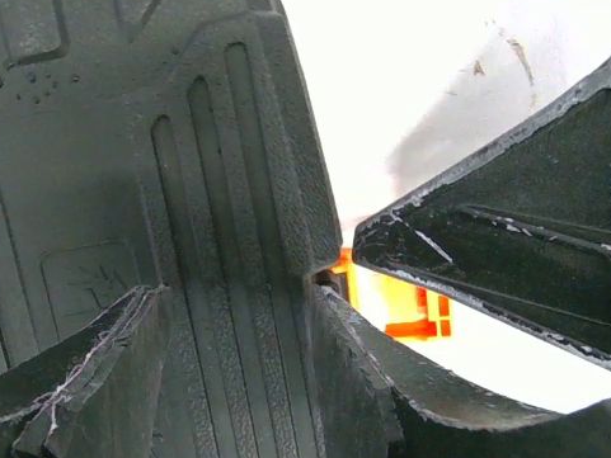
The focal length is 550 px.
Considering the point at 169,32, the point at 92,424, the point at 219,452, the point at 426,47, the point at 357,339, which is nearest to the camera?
the point at 92,424

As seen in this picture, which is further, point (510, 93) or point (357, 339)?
point (510, 93)

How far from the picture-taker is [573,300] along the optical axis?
144mm

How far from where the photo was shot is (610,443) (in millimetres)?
36

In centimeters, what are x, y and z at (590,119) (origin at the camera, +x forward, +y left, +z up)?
(13.5, -6.4, 2.5)

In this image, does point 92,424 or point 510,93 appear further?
point 510,93

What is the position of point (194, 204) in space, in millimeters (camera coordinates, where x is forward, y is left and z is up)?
(157, 33, 6)

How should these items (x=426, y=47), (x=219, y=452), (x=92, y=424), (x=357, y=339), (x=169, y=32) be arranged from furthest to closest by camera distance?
(x=426, y=47) → (x=219, y=452) → (x=169, y=32) → (x=357, y=339) → (x=92, y=424)

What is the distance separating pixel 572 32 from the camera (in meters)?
0.23

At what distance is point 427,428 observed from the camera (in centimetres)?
6.0

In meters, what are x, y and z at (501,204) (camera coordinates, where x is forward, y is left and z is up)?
(0.150, -0.049, 0.006)

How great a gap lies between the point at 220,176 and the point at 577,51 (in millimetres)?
156

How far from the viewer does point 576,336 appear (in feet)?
0.45

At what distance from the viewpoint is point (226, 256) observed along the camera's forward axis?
0.527 feet

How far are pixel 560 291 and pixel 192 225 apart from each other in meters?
0.10

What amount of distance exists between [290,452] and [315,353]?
5.0 cm

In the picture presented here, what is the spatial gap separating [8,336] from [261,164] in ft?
0.31

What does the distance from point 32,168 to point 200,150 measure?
0.161 ft

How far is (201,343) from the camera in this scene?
164mm

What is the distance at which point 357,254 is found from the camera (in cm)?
17.7

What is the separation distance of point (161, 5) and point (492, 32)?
0.14 metres

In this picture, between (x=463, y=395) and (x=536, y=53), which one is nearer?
(x=463, y=395)

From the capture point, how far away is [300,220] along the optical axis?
0.16 metres
